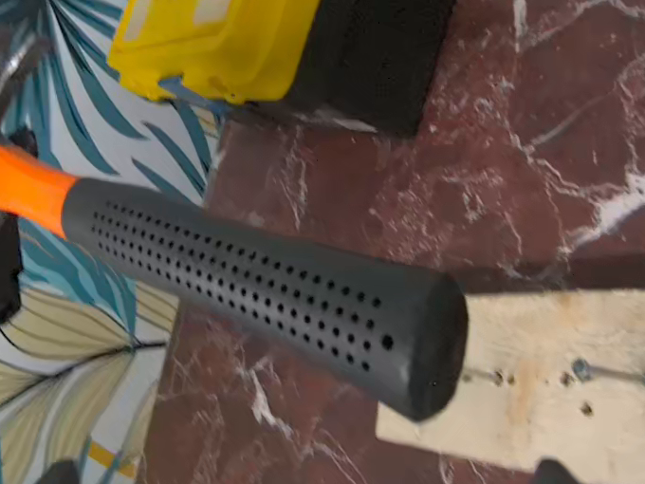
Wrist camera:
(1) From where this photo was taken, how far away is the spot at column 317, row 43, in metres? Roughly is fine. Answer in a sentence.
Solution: Relative to the camera, the spot at column 317, row 43 sits at a depth of 0.43m.
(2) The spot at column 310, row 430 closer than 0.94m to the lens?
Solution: yes
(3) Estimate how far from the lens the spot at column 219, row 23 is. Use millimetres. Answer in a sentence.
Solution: Along the camera's viewing axis, the spot at column 219, row 23 is 430mm out.
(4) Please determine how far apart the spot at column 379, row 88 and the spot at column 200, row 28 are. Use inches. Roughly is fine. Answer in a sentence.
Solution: The Euclidean distance from the spot at column 379, row 88 to the spot at column 200, row 28 measures 6in.
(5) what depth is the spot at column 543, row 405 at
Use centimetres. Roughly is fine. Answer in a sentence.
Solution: From where the picture was taken, the spot at column 543, row 405 is about 33cm away.
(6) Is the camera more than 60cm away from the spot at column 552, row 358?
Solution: no
